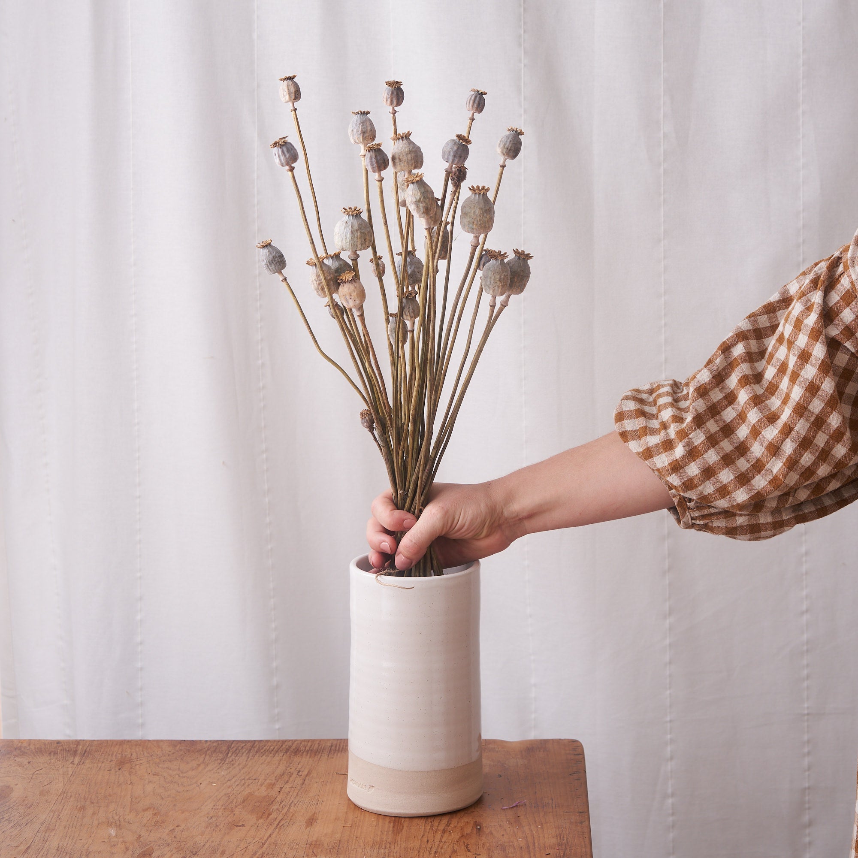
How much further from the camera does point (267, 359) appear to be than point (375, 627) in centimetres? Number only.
45.7

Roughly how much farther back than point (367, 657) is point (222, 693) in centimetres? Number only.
49.3

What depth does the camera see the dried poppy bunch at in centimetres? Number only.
111.5

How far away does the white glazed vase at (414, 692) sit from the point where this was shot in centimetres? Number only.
106.4

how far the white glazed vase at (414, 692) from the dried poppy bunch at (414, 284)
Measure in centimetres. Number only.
34.9

